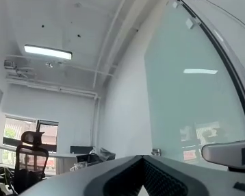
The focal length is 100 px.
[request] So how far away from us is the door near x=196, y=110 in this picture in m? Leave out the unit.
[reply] 0.46
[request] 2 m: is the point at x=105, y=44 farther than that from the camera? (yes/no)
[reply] yes
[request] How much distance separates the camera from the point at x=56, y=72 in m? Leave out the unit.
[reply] 3.80
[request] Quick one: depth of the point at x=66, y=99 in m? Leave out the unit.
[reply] 3.74
